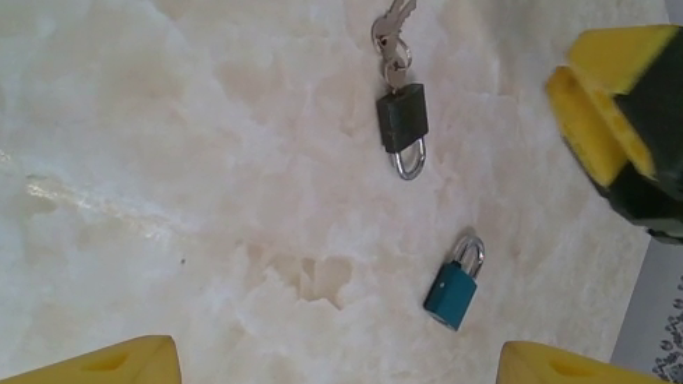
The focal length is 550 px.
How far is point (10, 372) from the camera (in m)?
0.182
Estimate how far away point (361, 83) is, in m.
0.278
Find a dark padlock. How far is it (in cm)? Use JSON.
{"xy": [401, 109], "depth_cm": 28.6}
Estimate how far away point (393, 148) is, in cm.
29.5
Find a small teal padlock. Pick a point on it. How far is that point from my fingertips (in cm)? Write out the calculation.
Where the fingertips would meet: pixel (339, 367), depth ≈ 9.4 cm
Small teal padlock: pixel (450, 295), depth ≈ 35.6 cm
Forward = object depth - fingertip depth = 35.6 - 9.4 = 26.2 cm
Right of the fingertips ≈ 7.4 cm
Down from the fingertips ≈ 4.9 cm
Distance = √(forward² + right² + down²) = √(26.2² + 7.4² + 4.9²) = 27.7 cm
